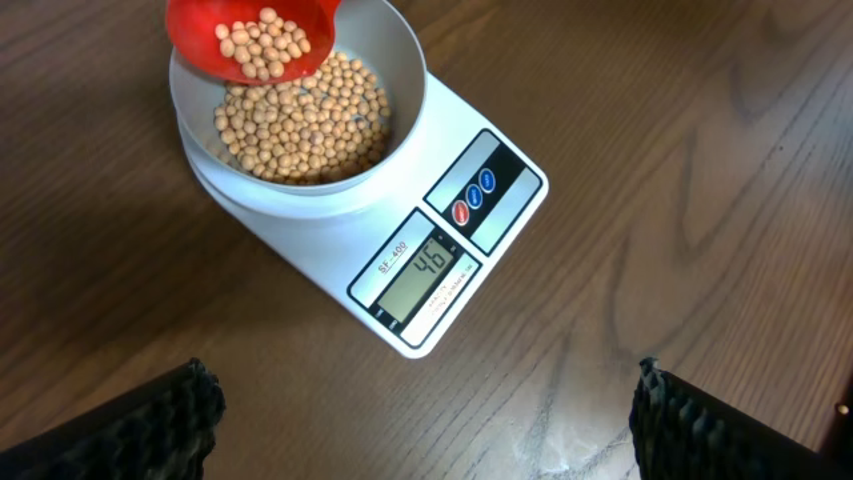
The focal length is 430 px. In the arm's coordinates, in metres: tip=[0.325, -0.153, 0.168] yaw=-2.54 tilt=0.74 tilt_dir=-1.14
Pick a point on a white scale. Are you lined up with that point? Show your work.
White scale: at (397, 242)
Spot straight below the gripper: (383, 372)
Gap right in the picture ≈ 0.005 m
Gap up in the picture ≈ 0.076 m
Picture right, in the arm's axes = (cos(yaw), sin(yaw)) = (cos(-2.54), sin(-2.54)) = (-0.824, -0.566)
Picture up, in the arm's axes = (-sin(yaw), cos(yaw)) = (0.566, -0.824)
Move = gap right × picture right + gap up × picture up = 0.005 × (-0.824, -0.566) + 0.076 × (0.566, -0.824) = (0.039, -0.065) m
New position = tip + move = (0.325, -0.153) + (0.039, -0.065) = (0.364, -0.218) m
Distance to move = √(0.039² + (-0.065)²) = 0.076 m
Lined up (within 0.02 m)? 0.076 ≥ 0.02, so no
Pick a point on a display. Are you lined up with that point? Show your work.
Display: at (431, 260)
Spot straight below the gripper: (383, 372)
Gap right in the picture ≈ 0.026 m
Gap up in the picture ≈ 0.066 m
Picture right, in the arm's axes = (cos(yaw), sin(yaw)) = (cos(-2.54), sin(-2.54)) = (-0.824, -0.566)
Picture up, in the arm's axes = (-sin(yaw), cos(yaw)) = (0.566, -0.824)
Move = gap right × picture right + gap up × picture up = 0.026 × (-0.824, -0.566) + 0.066 × (0.566, -0.824) = (0.016, -0.069) m
New position = tip + move = (0.325, -0.153) + (0.016, -0.069) = (0.341, -0.222) m
Distance to move = √(0.016² + (-0.069)²) = 0.071 m
Lined up (within 0.02 m)? 0.071 ≥ 0.02, so no
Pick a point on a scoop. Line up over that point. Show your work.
Scoop: at (188, 31)
Spot straight below the gripper: (383, 372)
Gap right in the picture ≈ -0.096 m
Gap up in the picture ≈ 0.143 m
Picture right, in the arm's axes = (cos(yaw), sin(yaw)) = (cos(-2.54), sin(-2.54)) = (-0.824, -0.566)
Picture up, in the arm's axes = (-sin(yaw), cos(yaw)) = (0.566, -0.824)
Move = gap right × picture right + gap up × picture up = -0.096 × (-0.824, -0.566) + 0.143 × (0.566, -0.824) = (0.160, -0.063) m
New position = tip + move = (0.325, -0.153) + (0.160, -0.063) = (0.485, -0.216) m
Distance to move = √(0.160² + (-0.063)²) = 0.172 m
Lined up already (within 0.02 m)? 0.172 ≥ 0.02, so no
